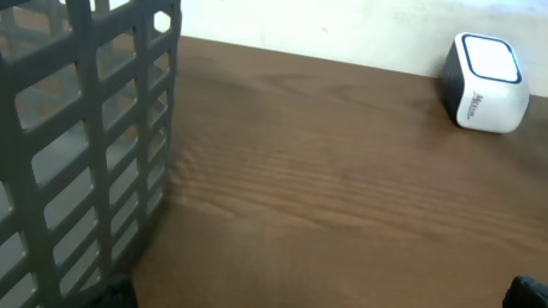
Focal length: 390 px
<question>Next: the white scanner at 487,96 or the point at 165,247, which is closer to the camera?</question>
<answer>The point at 165,247 is nearer the lens.</answer>
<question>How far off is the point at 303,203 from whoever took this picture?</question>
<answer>Depth: 33.7 centimetres.</answer>
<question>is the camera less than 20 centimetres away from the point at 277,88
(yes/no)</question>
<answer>no</answer>
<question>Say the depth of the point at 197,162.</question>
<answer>About 36.6 centimetres from the camera.</answer>
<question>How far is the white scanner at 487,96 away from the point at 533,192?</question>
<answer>Estimated: 12.5 centimetres.</answer>
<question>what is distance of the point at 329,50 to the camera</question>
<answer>It's about 58.0 centimetres away.</answer>
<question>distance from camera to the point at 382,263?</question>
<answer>I'd estimate 29.4 centimetres.</answer>
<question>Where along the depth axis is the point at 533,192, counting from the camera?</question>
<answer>The depth is 38.4 centimetres.</answer>
